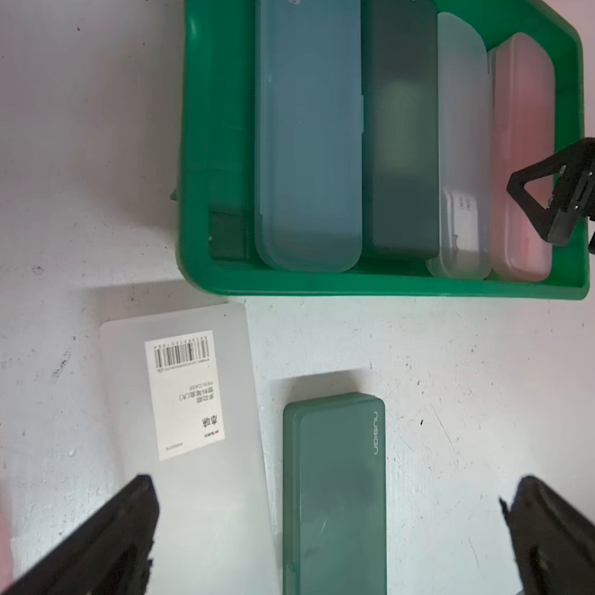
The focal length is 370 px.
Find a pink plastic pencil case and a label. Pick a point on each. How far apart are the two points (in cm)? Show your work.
Pink plastic pencil case: at (522, 67), depth ≈ 33.6 cm
Label: at (183, 361), depth ≈ 18.5 cm
Difference in the image plane ≈ 33.5 cm
Depth difference = 33.6 − 18.5 = 15.1 cm
Total distance = √(difference in the image plane² + depth difference²) = √(33.5² + 15.1²) = 36.7 cm
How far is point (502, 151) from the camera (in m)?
0.335
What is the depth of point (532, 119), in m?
0.342
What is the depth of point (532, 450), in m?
0.400
